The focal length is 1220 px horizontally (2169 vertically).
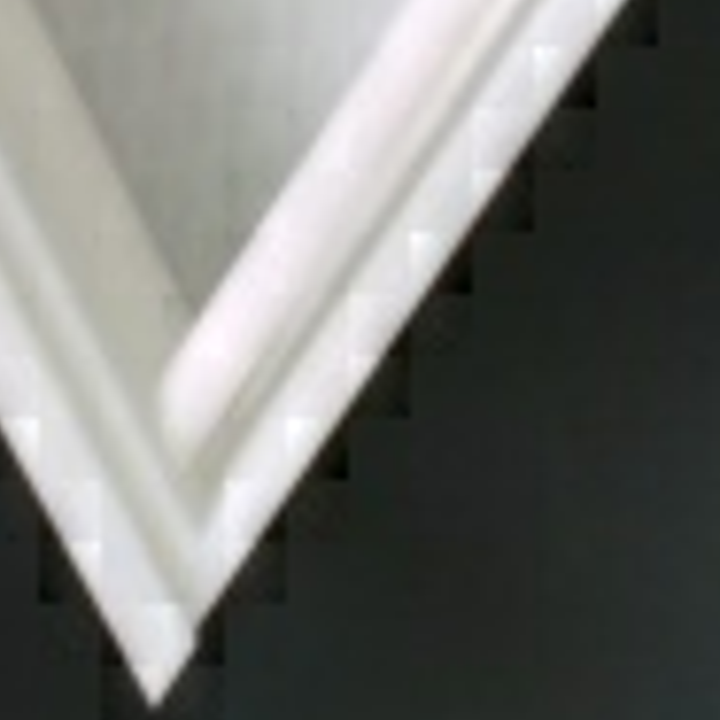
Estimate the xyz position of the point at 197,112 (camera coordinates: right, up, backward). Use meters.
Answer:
(-0.024, 0.020, -0.181)

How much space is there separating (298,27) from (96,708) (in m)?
0.068

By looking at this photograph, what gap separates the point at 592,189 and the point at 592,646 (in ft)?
0.136

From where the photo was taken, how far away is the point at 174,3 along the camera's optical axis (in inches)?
7.04

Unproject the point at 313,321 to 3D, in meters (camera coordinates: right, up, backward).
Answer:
(-0.005, 0.002, -0.137)

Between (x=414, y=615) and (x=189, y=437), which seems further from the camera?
(x=414, y=615)

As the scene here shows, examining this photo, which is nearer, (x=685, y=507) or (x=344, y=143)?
(x=344, y=143)

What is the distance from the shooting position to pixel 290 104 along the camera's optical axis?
0.597ft

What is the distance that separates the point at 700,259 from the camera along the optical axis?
7.56 inches

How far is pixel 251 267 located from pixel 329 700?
0.071 meters

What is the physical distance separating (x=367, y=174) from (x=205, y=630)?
7.2 cm

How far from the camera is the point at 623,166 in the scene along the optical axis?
189mm

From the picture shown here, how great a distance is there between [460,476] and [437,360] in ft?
0.037

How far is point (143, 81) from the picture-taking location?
0.589ft

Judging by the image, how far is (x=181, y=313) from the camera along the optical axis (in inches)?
7.03

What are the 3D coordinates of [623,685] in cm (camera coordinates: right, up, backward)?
(4.3, -3.0, -19.9)

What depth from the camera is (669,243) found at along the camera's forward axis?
7.53 inches

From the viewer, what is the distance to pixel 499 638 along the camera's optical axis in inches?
7.72

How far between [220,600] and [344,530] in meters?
0.021

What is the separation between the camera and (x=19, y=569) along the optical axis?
0.615 ft
